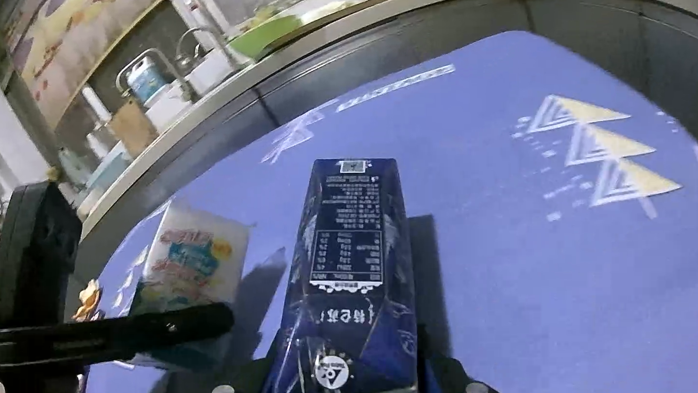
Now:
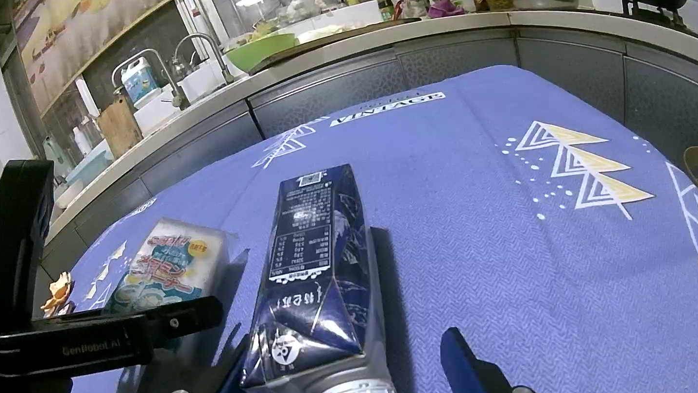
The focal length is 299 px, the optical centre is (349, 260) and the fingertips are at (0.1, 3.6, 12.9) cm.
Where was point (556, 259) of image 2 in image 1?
[572, 270]
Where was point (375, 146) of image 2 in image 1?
[381, 133]
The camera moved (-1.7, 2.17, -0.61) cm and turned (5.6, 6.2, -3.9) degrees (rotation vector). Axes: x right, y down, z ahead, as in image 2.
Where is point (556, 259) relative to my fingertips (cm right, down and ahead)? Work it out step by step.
In image 1: (572, 270)
Lens distortion: too large to triangulate
Depth by eye ≈ 12.4 cm
Right of the camera ≈ 10.4 cm
Down from the camera ≈ -0.1 cm
Offset = (right, down, depth) − fingertips = (10.4, -0.1, 12.4) − (0.1, 3.6, 12.9) = (10.3, -3.7, -0.5) cm
Is that point where the fingertips would close? no
